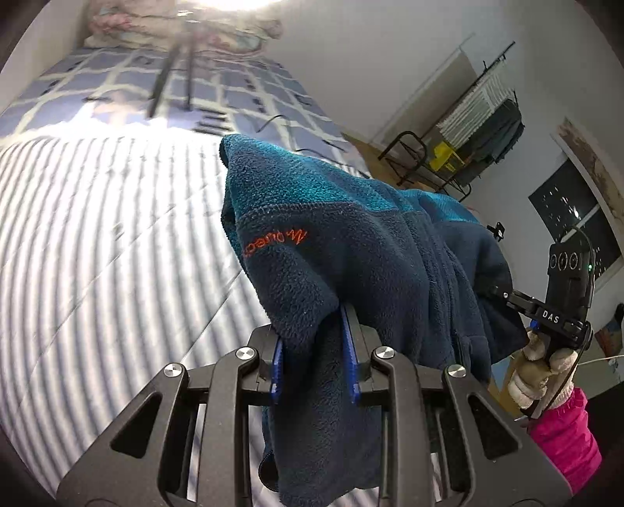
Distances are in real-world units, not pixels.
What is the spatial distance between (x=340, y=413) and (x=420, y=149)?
213.0 cm

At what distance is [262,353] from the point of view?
3.13 inches

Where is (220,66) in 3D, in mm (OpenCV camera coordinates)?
(-295, -572, 552)

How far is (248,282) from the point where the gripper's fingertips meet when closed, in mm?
117

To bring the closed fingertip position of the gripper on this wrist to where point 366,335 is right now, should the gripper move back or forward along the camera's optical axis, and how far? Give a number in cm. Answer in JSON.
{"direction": "back", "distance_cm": 4.0}

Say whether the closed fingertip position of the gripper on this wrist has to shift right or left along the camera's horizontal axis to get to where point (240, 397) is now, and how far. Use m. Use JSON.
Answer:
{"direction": "left", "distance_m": 0.021}

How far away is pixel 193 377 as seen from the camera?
0.220 feet

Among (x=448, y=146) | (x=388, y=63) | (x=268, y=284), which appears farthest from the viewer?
(x=448, y=146)

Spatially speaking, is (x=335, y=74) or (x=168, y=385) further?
(x=335, y=74)

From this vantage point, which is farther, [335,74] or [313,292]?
[335,74]

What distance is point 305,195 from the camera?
4.10 inches

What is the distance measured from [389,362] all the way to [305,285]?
4.4cm

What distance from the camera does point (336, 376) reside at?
9.5 cm

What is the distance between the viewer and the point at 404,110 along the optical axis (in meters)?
1.714

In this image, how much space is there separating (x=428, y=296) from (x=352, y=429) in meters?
0.090

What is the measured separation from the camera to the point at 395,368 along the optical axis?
0.225ft

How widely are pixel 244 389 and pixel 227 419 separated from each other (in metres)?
0.017

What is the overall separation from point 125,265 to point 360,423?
211 mm

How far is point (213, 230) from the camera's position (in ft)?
0.780

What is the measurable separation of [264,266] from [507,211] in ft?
11.343

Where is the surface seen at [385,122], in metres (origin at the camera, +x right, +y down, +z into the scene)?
(0.616, -1.077, 1.796)

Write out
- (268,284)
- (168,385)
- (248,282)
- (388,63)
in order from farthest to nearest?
(388,63) → (248,282) → (268,284) → (168,385)

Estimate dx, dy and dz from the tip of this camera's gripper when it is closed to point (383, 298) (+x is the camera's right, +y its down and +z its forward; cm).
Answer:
(3.4, -1.0, -1.9)

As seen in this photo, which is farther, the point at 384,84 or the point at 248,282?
the point at 384,84

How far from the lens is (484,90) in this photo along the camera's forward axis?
122.7cm

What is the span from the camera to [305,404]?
93mm

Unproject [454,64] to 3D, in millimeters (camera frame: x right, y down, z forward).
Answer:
(1203, -1565, 1317)
